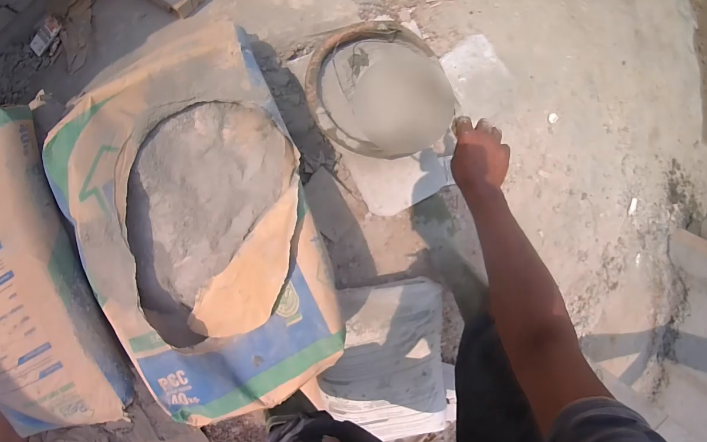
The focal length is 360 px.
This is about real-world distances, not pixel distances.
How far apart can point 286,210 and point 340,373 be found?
438 mm

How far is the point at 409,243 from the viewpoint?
95.3cm

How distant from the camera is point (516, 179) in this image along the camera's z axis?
40.34 inches

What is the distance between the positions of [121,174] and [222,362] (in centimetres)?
35.6

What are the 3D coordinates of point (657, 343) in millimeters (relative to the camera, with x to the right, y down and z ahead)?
(1896, 686, 1564)

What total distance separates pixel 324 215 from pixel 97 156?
1.721 feet

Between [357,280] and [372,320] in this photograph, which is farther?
[357,280]

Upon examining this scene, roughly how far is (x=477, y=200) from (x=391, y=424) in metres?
0.715

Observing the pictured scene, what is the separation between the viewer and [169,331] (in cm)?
55.8

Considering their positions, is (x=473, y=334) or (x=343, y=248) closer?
(x=473, y=334)

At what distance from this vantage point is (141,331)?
1.617 feet

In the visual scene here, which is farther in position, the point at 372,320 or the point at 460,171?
the point at 372,320

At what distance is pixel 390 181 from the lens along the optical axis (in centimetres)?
80.5

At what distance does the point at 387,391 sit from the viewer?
81.3 centimetres

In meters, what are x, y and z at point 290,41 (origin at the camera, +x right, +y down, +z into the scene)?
(-0.136, -0.383, 0.691)

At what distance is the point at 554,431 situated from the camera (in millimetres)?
208

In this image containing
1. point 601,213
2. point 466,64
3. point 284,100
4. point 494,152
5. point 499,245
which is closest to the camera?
point 499,245

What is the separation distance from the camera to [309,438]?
0.523 m

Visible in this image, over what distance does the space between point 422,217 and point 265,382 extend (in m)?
0.547

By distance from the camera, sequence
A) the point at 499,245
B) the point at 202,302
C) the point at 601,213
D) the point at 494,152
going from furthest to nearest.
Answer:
the point at 601,213
the point at 202,302
the point at 494,152
the point at 499,245

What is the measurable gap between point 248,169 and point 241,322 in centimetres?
25.6

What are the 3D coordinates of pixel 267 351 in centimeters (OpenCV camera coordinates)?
(-15.2, 22.1, 58.7)

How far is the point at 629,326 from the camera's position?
1368mm
